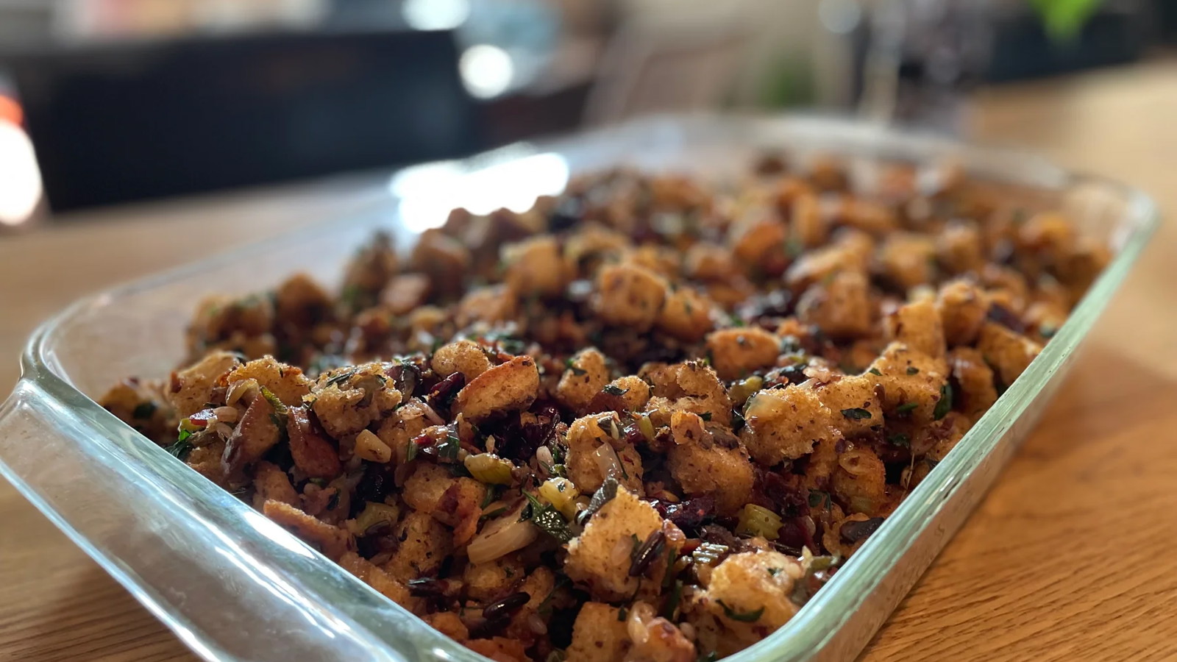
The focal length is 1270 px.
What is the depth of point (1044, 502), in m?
0.369
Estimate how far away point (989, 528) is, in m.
0.354
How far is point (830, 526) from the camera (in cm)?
30.9
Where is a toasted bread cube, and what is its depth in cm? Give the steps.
Pixel: (613, 546)
Edge pixels: (588, 591), (643, 501)
Apparent size = sqrt((643 - 588)^2 + (591 - 501)^2) = 105 px
Real size: about 2.3 cm
Depth = focal length * real size / apparent size = 1270 * 2.3 / 105 = 27.8 cm
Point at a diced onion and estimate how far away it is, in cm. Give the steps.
Pixel: (502, 540)
Edge pixels: (466, 555), (535, 526)
Apparent size = sqrt((535 - 466)^2 + (555 - 526)^2) = 75 px
Real size: about 1.7 cm
Depth = focal length * real size / apparent size = 1270 * 1.7 / 75 = 28.8 cm
